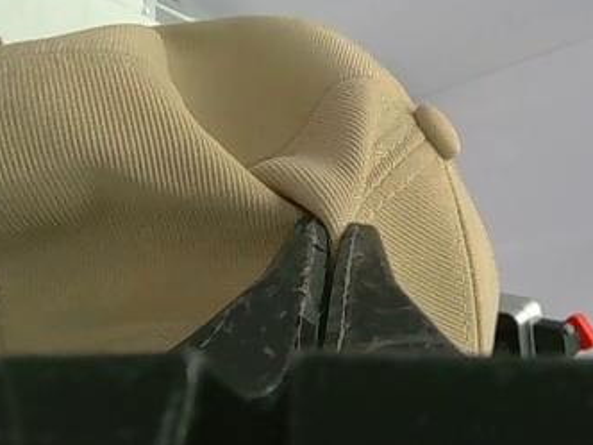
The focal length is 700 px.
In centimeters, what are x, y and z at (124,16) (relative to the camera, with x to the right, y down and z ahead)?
(-16.1, -19.4, 66.3)

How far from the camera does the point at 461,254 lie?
0.547 ft

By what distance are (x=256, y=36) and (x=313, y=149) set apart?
0.041 meters

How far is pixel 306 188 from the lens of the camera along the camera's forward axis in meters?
0.142

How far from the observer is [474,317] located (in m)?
0.163

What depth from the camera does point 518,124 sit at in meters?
0.894

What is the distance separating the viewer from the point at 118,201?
0.147 m

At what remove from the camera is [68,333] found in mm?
157

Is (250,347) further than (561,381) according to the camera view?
Yes

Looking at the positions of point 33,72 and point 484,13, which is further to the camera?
point 484,13

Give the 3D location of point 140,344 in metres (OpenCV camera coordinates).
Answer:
(-0.032, 0.025, 0.150)

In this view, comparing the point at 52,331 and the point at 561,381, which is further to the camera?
the point at 52,331

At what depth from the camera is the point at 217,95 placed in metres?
0.174

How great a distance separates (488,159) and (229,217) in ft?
2.685

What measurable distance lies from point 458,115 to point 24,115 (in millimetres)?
866

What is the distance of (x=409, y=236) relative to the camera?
16.1cm

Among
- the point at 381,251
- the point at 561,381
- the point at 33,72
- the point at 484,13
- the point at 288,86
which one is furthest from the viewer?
the point at 484,13

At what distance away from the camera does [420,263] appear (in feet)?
0.528

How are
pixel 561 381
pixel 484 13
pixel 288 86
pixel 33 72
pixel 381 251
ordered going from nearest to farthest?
pixel 561 381, pixel 381 251, pixel 33 72, pixel 288 86, pixel 484 13

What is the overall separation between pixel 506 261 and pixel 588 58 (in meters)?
0.280

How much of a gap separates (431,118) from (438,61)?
761 mm

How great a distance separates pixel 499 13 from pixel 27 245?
2.446 ft

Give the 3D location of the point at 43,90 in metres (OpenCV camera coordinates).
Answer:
(-0.051, -0.027, 0.145)
